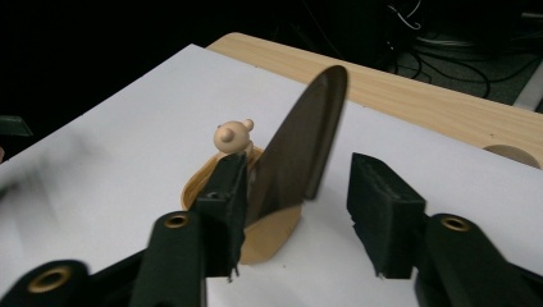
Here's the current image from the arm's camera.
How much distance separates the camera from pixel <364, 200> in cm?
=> 8.7 centimeters
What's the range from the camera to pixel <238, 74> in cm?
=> 45.4 centimeters
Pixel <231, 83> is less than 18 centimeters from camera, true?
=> Nope
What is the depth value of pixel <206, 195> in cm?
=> 7.5 centimeters
